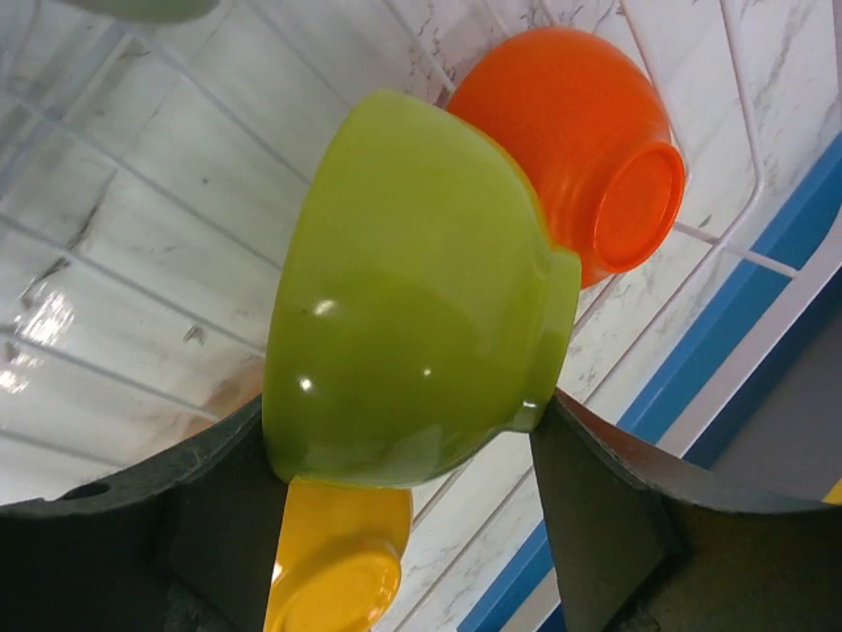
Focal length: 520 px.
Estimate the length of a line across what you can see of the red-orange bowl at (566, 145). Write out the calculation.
True size: about 9.5 cm
Opposite edges: (507, 40), (661, 243)
Size in pixels = sqrt((661 - 507)^2 + (243 - 40)^2) = 255 px
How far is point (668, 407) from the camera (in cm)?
41.7
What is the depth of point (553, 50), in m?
0.178
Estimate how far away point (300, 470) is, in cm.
11.1
